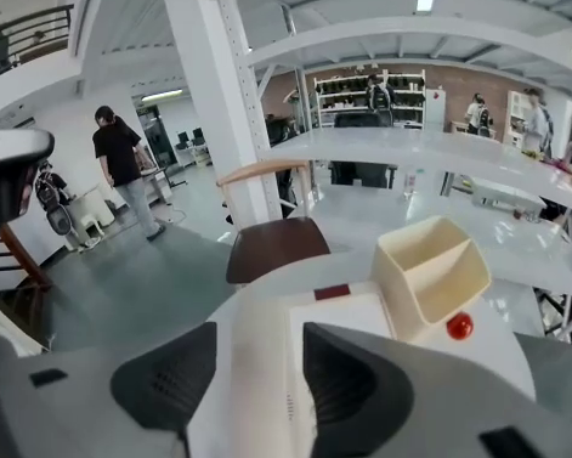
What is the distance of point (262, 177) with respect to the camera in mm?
939

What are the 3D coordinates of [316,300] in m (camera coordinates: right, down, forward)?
(0.033, 0.076, 0.187)

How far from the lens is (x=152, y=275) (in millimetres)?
1401

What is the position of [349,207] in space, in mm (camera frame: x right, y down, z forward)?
(385, -132, 1099)

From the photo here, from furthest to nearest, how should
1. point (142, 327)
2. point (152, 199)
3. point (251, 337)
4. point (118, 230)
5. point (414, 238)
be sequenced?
1. point (152, 199)
2. point (118, 230)
3. point (142, 327)
4. point (414, 238)
5. point (251, 337)

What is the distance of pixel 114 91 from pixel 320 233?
4570 mm

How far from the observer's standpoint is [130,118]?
2.585 meters

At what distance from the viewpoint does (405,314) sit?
0.156 meters

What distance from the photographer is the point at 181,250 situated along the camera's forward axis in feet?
5.490

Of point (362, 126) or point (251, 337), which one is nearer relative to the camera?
point (251, 337)

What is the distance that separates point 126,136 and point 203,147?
4.151 meters

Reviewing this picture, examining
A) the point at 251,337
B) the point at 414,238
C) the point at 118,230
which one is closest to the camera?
the point at 251,337

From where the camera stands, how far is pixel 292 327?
172mm

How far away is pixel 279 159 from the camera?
78.4 centimetres

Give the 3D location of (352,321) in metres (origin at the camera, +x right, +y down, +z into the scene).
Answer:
(0.069, 0.091, 0.169)

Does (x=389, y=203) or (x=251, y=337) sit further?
(x=389, y=203)

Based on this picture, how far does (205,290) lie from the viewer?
1.241 m

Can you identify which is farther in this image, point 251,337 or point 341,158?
point 341,158

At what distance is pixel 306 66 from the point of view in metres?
0.937

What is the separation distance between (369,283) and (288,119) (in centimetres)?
124.2

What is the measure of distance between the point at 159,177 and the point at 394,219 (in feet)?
13.696

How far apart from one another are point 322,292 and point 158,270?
70.77 inches

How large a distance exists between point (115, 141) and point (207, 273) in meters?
1.582
